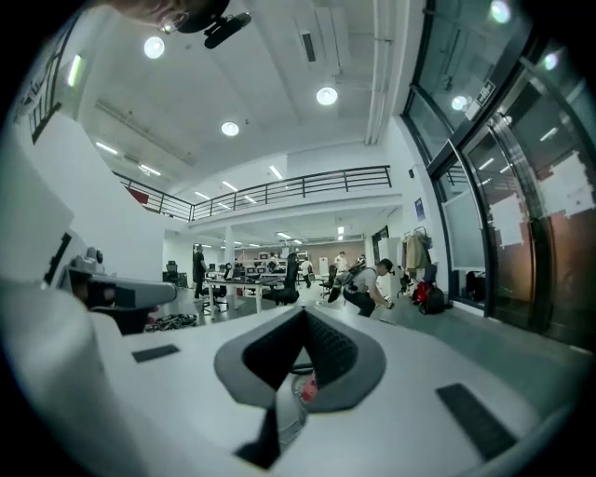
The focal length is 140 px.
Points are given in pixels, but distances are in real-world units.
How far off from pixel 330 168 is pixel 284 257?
128.75 inches

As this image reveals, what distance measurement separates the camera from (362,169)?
399.0 centimetres

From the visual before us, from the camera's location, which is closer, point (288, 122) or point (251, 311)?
point (251, 311)

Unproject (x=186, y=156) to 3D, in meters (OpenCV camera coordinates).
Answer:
(-5.525, -3.743, 4.915)

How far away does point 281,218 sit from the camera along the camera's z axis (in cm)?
427.5

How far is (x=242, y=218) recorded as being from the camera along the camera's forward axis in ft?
14.867

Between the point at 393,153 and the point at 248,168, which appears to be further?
the point at 248,168

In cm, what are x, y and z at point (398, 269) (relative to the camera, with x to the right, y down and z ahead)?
(270.0, 96.3, 349.1)

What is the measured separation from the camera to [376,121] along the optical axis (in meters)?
3.249

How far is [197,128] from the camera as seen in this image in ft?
12.163

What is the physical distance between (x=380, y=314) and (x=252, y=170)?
754.3 centimetres

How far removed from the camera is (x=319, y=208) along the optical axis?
12.979ft

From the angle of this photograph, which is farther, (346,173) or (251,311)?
(346,173)

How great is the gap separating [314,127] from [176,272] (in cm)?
806.2

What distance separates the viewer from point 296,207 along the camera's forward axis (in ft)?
13.565

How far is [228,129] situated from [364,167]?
447.5 cm

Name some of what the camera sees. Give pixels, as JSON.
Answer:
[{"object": "red vacuum", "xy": [306, 387]}]

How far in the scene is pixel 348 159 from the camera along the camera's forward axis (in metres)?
4.266
